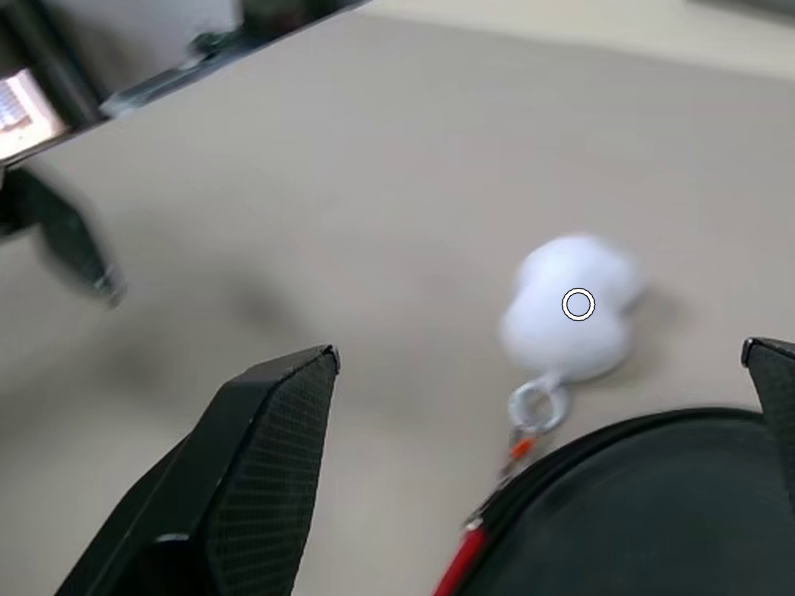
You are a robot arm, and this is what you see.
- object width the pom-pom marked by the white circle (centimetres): 5.6
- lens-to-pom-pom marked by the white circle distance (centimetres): 29.0
